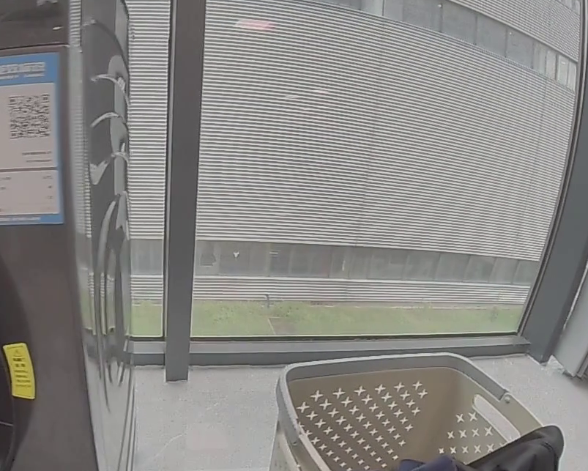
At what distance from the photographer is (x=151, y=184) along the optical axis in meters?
0.924

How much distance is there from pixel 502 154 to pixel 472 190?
0.177 m

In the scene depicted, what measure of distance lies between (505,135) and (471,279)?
0.515 m

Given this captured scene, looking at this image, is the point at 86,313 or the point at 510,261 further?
the point at 510,261

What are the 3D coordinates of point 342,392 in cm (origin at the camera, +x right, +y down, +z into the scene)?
(8.5, 24.4, 58.6)

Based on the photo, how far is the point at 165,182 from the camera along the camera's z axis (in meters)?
0.869

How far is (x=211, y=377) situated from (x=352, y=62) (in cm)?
96.8

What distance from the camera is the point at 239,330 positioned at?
1170 millimetres

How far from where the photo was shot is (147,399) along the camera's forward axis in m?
0.870

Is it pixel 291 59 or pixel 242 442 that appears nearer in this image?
pixel 242 442

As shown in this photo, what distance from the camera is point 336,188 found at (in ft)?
3.767

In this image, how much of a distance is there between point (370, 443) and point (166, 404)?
0.523 metres

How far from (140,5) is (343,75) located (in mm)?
554

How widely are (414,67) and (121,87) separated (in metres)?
0.955

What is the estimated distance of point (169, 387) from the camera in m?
0.940

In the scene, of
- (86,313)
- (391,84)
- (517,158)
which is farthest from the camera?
(517,158)

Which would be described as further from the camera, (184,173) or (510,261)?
(510,261)

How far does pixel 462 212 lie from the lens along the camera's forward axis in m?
1.325

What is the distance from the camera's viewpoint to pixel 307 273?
119.3 centimetres

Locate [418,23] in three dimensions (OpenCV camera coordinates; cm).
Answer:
(38.6, -62.0, 109.9)

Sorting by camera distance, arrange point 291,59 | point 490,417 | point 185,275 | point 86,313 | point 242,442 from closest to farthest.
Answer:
point 86,313 < point 490,417 < point 242,442 < point 185,275 < point 291,59

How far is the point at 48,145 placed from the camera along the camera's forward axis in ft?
0.667

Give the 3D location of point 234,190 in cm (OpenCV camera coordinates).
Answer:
(-15.8, -12.4, 105.0)
